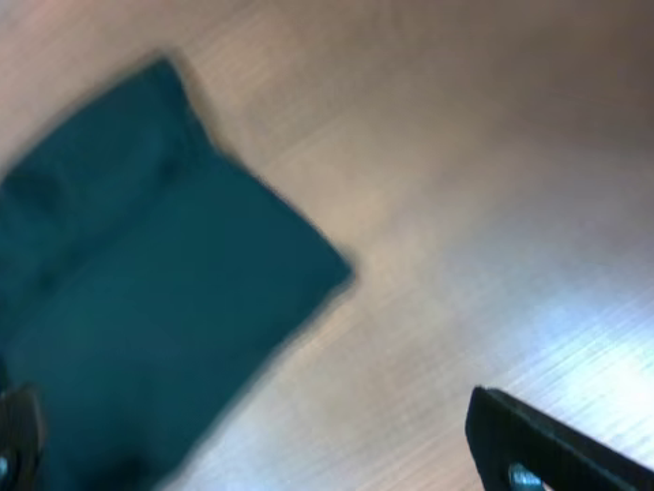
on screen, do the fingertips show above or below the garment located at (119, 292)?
Below.

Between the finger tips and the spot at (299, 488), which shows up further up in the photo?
The finger tips.

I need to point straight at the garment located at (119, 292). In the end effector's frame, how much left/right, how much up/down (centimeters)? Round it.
13 cm to the left, 12 cm down.

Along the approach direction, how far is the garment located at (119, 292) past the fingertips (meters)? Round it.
0.26 m.

